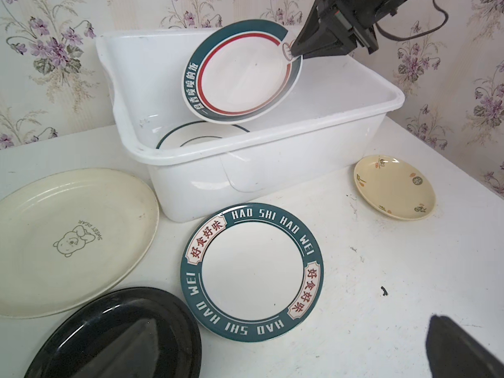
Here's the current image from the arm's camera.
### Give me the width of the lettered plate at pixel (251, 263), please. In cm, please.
17.8cm

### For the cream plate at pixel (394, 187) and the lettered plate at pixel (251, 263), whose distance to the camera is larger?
the cream plate

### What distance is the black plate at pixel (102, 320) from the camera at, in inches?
11.5in

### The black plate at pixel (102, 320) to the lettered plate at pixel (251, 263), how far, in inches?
6.6in

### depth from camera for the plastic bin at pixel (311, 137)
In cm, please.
40.5cm

